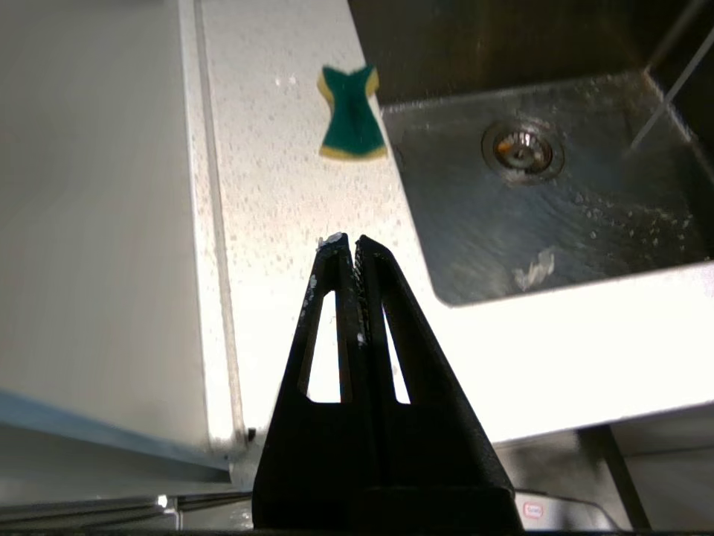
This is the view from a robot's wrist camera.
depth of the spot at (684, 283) 0.402 m.
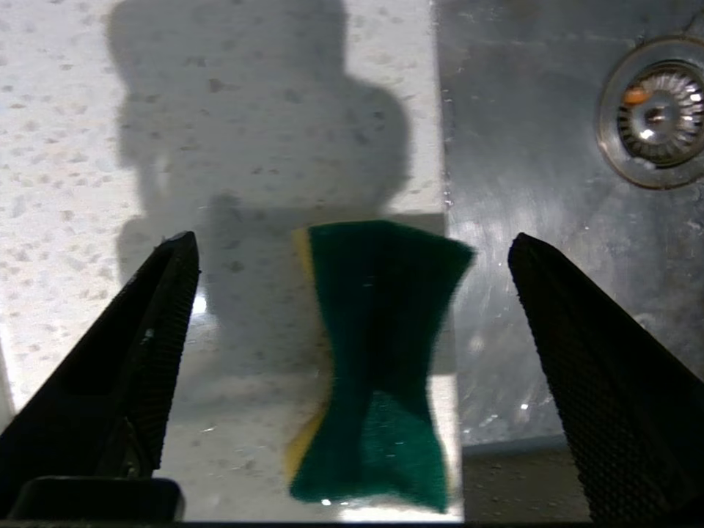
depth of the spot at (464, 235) 0.420 m.
